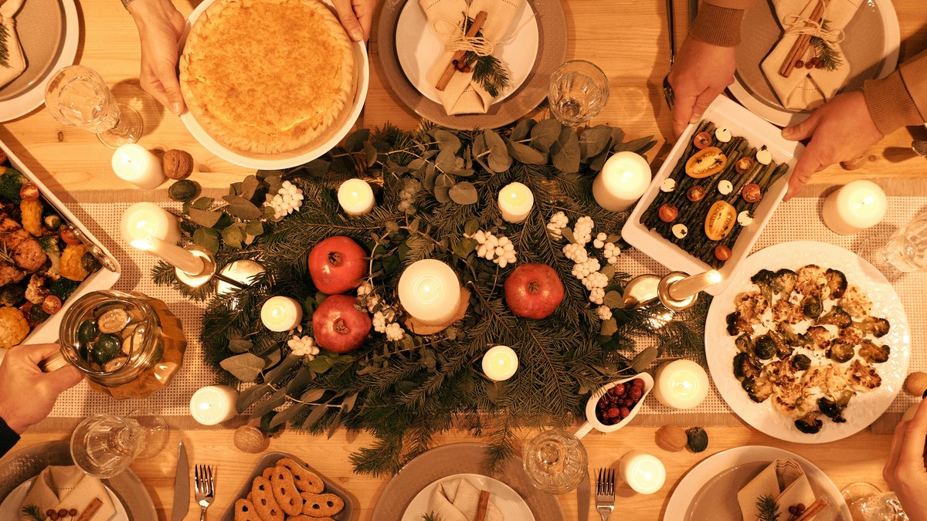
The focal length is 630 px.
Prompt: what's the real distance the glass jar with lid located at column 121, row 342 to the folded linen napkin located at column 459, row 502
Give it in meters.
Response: That's roughly 0.486 meters.

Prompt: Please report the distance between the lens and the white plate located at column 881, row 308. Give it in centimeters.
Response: Looks like 87.3 centimeters.

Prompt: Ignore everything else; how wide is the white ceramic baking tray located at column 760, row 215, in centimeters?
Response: Just about 16.2 centimeters.

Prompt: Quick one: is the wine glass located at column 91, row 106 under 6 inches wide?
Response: yes

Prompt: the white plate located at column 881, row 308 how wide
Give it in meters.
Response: Around 0.281 meters, I'd say.

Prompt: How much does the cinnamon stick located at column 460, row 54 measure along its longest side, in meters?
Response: close to 0.127 meters

